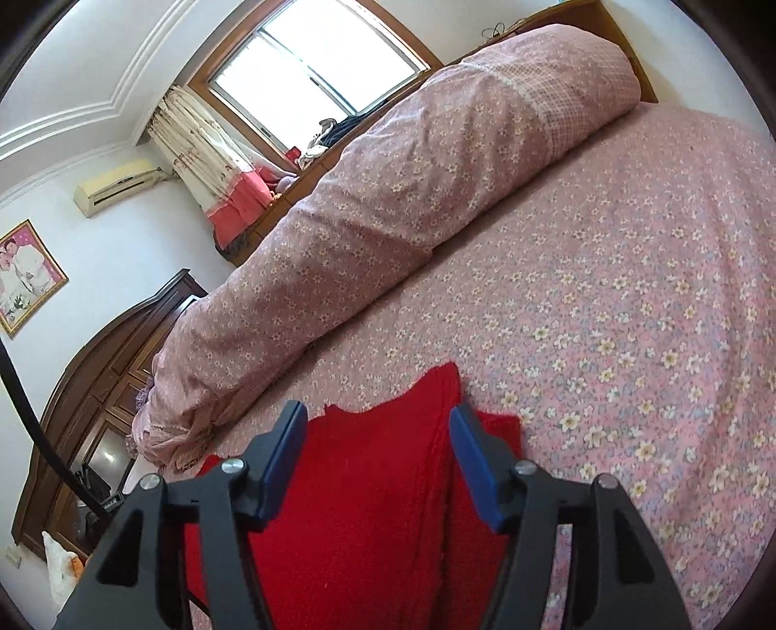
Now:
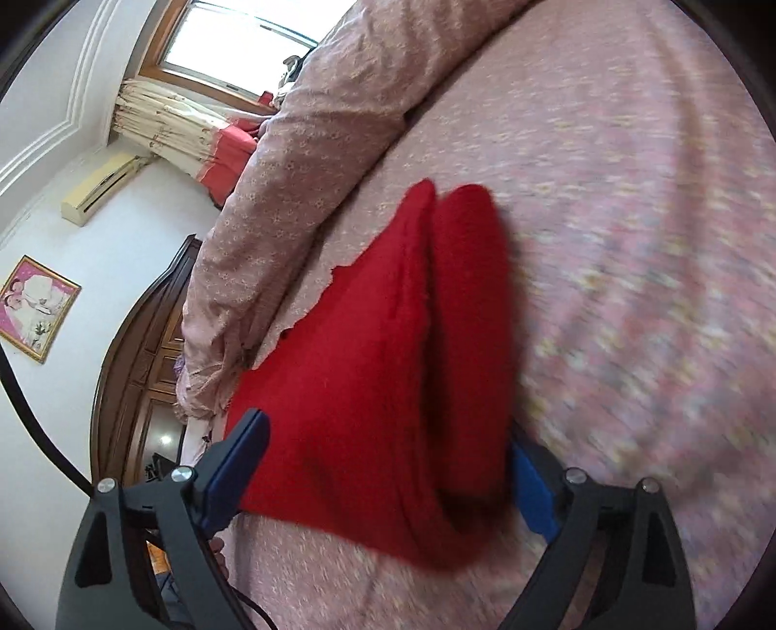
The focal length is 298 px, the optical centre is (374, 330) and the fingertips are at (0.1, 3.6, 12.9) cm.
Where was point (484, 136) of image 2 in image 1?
[520, 324]
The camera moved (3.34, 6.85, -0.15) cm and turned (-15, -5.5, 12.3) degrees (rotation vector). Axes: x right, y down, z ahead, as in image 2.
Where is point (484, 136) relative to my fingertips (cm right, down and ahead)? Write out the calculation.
In image 1: (520, 324)
Lens distortion: too large to triangulate
Depth ≈ 18.0 cm
Right of the camera ≈ 8.4 cm
Down from the camera ≈ -14.8 cm
From the fingertips = (right, down, depth) - fingertips = (8.4, -14.8, 18.0) - (0.1, 3.6, 12.9) = (8.3, -18.4, 5.1) cm
Between the fingers? no
